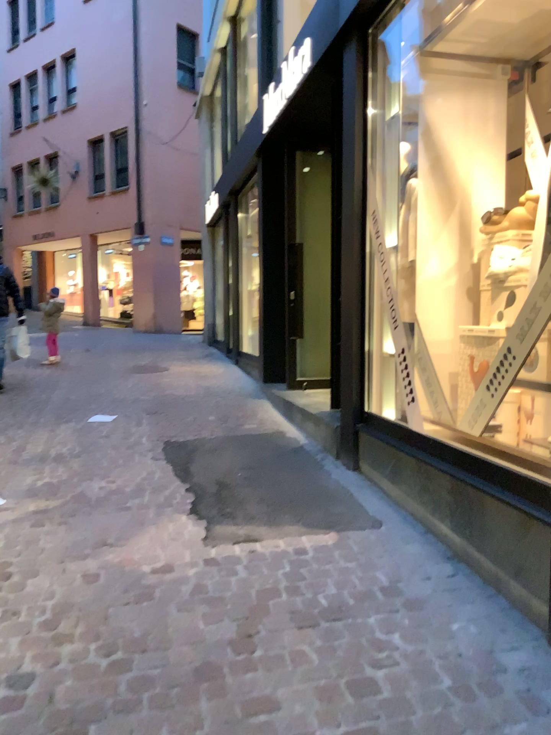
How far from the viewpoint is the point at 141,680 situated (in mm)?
1899

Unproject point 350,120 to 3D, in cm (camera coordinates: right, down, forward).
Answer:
(50, -156, 398)

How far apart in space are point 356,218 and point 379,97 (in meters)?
0.80

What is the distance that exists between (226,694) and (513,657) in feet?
3.14

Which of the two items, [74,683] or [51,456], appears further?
[51,456]

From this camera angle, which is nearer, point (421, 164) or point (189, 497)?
point (189, 497)

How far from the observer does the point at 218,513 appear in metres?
3.24

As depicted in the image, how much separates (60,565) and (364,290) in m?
2.43

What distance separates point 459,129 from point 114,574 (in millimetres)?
3479

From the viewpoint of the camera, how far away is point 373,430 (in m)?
3.79

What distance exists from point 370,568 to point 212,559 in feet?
2.29

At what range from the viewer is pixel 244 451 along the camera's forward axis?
4.25 m

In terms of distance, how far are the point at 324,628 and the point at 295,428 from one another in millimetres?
2547

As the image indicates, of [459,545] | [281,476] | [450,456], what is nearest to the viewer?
[459,545]

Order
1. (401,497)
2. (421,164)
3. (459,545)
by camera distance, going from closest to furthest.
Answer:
1. (459,545)
2. (401,497)
3. (421,164)

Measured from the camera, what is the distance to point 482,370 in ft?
12.6

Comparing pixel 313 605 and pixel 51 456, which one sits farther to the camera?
pixel 51 456

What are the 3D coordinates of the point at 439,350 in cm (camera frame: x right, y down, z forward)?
(116, -6, 428)

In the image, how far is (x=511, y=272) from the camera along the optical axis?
3408mm

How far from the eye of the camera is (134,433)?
4633 millimetres

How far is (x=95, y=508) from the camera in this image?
3326 millimetres

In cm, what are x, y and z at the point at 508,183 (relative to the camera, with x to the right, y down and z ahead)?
(159, -119, 412)

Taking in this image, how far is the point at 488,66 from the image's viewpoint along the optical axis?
13.3 ft
